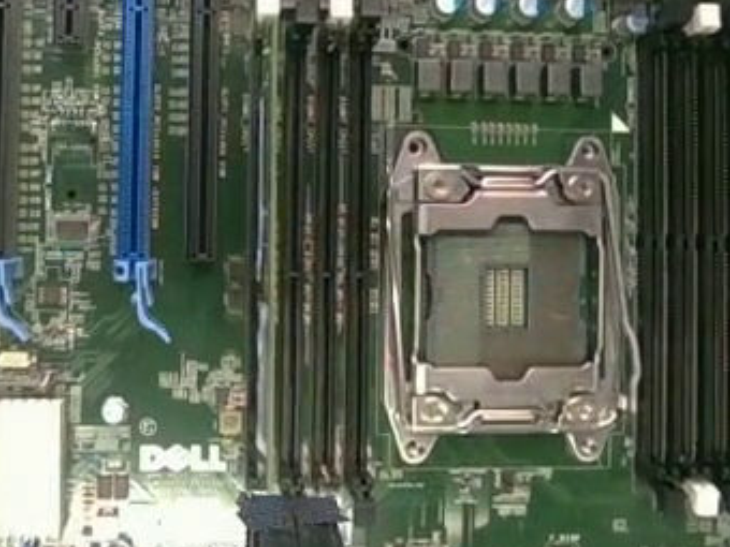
Q1. Please compute the straight-line distance between the surface at (419,526) and the motherboard at (211,395).
A1. 7.7 centimeters

Q2. What's the depth to the motherboard at (211,395)?
A2. 26.0 centimeters

Q3. Depth reading at the surface at (527,537)?
A3. 28.2 centimeters

Q4. Where along the depth axis is the surface at (419,108), counting from the camera?
A4. 26.9 centimeters

Q5. What's the distance to the surface at (301,258) from the camera position?
A5. 26.2 centimeters

Q6. From this vantage point, how far off is the surface at (46,423)?
A6. 24.4 centimeters

Q7. What's the distance to the surface at (720,234) from the camera position?
A7. 28.6 centimeters

